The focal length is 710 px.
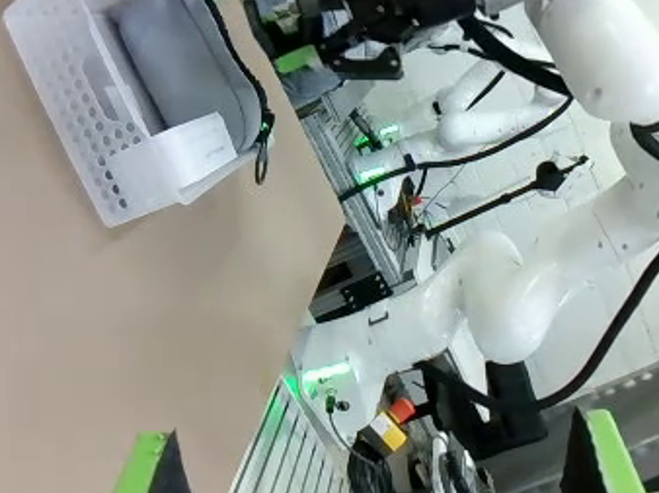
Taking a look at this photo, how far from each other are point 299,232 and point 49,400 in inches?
23.00

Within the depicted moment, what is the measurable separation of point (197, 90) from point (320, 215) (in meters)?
0.44

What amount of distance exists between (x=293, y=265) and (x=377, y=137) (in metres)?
1.33

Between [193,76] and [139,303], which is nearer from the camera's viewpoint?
[139,303]

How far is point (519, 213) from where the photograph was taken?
312.2 cm

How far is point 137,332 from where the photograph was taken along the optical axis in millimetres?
520

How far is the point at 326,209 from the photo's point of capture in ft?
3.70

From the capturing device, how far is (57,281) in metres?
0.45

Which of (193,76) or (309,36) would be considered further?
(193,76)

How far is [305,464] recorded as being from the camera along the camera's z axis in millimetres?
1025

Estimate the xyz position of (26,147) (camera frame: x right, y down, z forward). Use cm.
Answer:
(-21.7, -7.0, 47.1)

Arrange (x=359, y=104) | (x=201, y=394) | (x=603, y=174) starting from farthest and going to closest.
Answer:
(x=603, y=174) > (x=359, y=104) > (x=201, y=394)

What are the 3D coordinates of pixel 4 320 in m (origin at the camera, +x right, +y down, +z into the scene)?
(-0.193, 0.045, 0.390)

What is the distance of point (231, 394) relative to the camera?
61.4cm

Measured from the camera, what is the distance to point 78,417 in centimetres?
41.8

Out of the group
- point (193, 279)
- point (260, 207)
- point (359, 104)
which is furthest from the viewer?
point (359, 104)

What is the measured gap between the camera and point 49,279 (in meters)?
0.45

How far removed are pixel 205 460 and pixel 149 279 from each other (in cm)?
15.3

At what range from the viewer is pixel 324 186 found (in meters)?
1.18

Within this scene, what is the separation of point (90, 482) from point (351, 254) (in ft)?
6.00

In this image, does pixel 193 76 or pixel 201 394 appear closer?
pixel 201 394

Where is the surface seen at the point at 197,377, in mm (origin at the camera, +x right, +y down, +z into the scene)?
(-109, 109, 572)

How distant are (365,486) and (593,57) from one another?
33.75 inches
